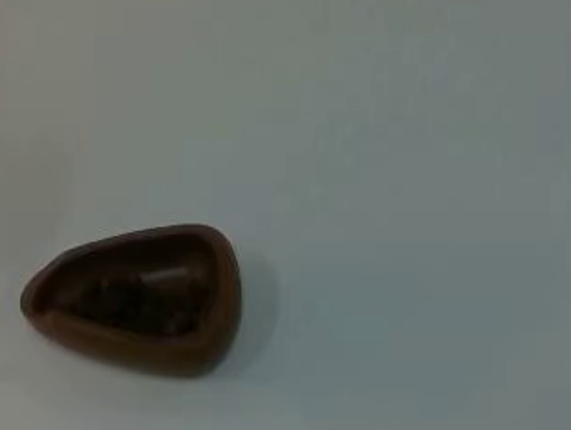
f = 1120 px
Can you tell how far the cup at column 135, row 299 is from the camera (millimeters)?
Answer:
approx. 498mm
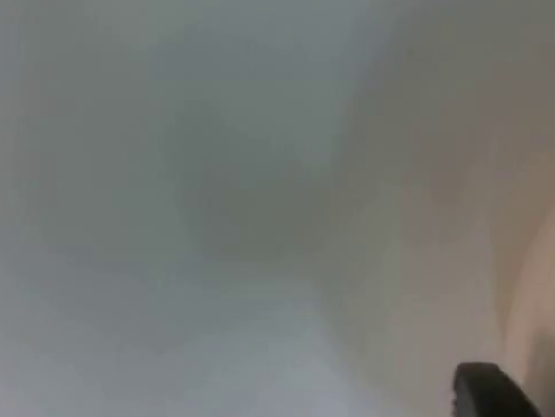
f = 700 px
Can you tell how far the point at column 195, row 302 is from the camera (millimeters)?
Answer:
approx. 162mm
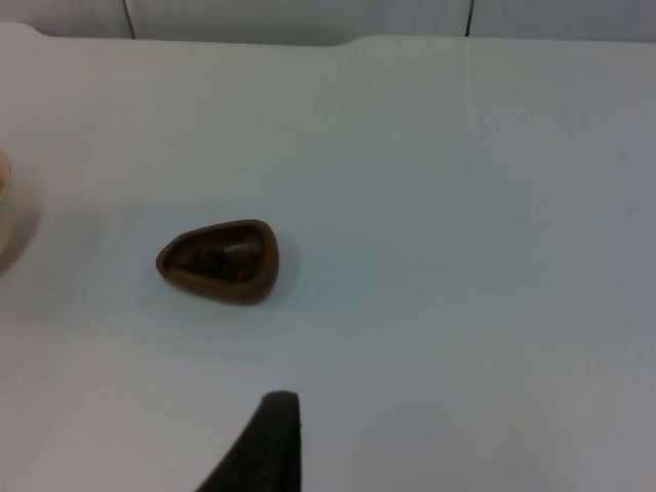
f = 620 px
Can you tell how far the point at column 636, row 418 is from the camera (millimeters)?
Answer:
approx. 409mm
